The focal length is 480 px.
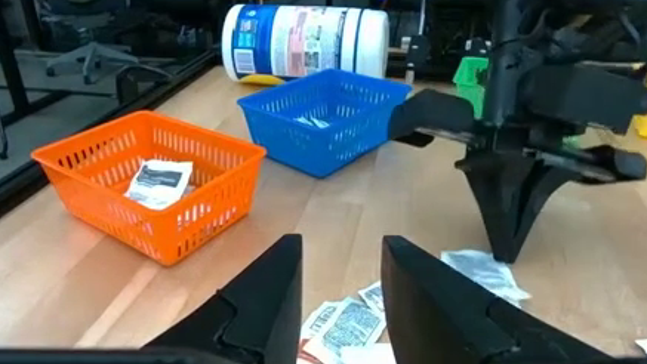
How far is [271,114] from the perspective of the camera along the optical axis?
442 millimetres

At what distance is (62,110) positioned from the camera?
248.5 centimetres

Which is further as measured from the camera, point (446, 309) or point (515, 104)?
point (515, 104)

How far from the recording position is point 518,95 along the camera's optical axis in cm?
32.8

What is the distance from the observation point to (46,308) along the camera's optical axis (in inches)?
11.75

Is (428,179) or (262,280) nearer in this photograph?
(262,280)

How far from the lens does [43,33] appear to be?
3.038m

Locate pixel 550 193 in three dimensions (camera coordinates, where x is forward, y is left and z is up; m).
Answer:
(0.349, -0.161, -0.008)

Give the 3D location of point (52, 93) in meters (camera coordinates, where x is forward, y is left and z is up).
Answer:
(2.617, 1.534, 0.499)

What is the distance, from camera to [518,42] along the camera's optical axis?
0.335m

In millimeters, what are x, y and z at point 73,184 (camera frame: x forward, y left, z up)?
(350, 188, -2)

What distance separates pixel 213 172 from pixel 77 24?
3.226 metres

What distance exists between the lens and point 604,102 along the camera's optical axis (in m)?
0.300

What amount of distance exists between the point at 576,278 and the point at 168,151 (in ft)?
1.129

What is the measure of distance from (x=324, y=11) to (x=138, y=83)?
267mm

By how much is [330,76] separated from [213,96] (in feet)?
0.627

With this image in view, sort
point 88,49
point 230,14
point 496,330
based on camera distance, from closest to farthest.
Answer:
point 496,330, point 230,14, point 88,49

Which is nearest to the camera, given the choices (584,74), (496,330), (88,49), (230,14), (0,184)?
(496,330)

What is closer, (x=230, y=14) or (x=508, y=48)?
(x=508, y=48)

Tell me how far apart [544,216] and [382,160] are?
158mm

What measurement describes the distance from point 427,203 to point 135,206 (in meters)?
0.239

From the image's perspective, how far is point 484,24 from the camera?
0.668 metres

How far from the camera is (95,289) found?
0.316m
